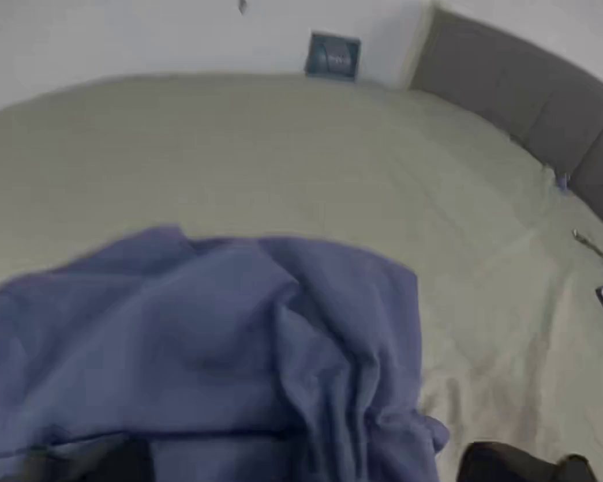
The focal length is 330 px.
Q1. I want to know how far the surface at (490,438) is from the camera.
Options: 28.6 cm | 49.6 cm | 16.5 cm | 9.5 cm
A1. 16.5 cm

Q2. Figure out whether the surface at (343,460) or the surface at (577,441) is nearer the camera.
Options: the surface at (577,441) | the surface at (343,460)
A2. the surface at (343,460)

Q3. closest to cam between the surface at (235,146) and the surface at (113,37)?
Options: the surface at (113,37) | the surface at (235,146)
A3. the surface at (235,146)

Q4. The surface at (273,378) and the surface at (183,45): which is further from the camera?
Options: the surface at (183,45) | the surface at (273,378)
A4. the surface at (183,45)

Q5. How distant is the surface at (577,441) from the surface at (183,45)?
Options: 66.2 cm | 101.9 cm
A5. 101.9 cm

